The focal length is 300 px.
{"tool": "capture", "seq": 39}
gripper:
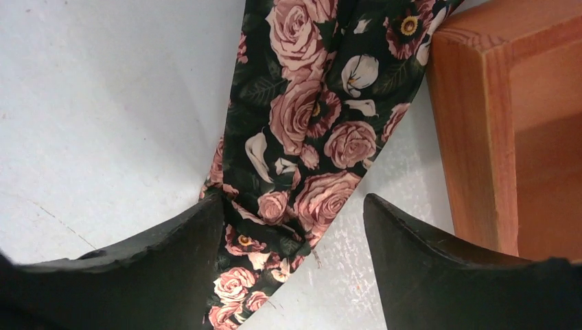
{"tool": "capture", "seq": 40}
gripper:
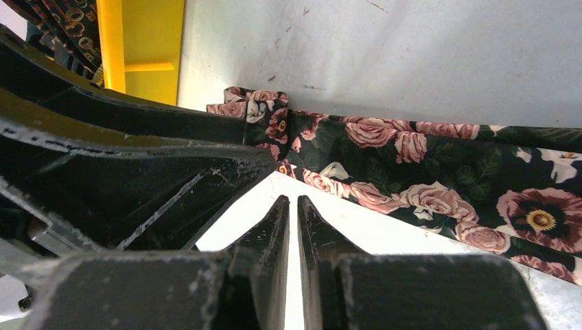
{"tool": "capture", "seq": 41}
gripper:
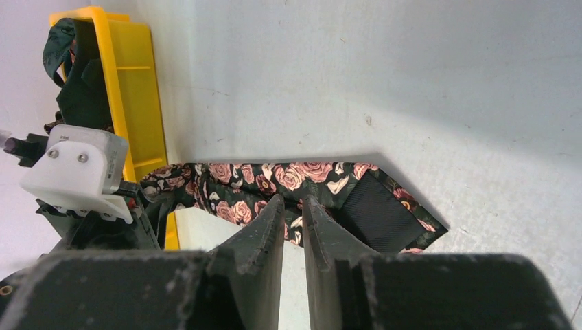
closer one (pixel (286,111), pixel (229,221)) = Pixel (286,111).
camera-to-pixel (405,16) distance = 0.156 meters.
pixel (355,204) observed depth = 0.205 meters.
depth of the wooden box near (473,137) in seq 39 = 0.098 meters.
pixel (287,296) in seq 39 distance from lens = 0.197 meters.
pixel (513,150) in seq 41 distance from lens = 0.138 meters.
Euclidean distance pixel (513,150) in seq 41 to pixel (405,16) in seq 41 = 0.087 meters.
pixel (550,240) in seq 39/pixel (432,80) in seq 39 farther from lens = Pixel (550,240) in seq 39.
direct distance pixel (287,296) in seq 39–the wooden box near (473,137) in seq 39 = 0.152 meters.
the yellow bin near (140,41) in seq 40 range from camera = 0.216 meters.
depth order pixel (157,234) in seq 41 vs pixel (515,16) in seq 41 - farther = Pixel (157,234) in seq 41.
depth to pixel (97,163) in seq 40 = 0.103 meters.
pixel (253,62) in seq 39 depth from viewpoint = 0.122 meters.
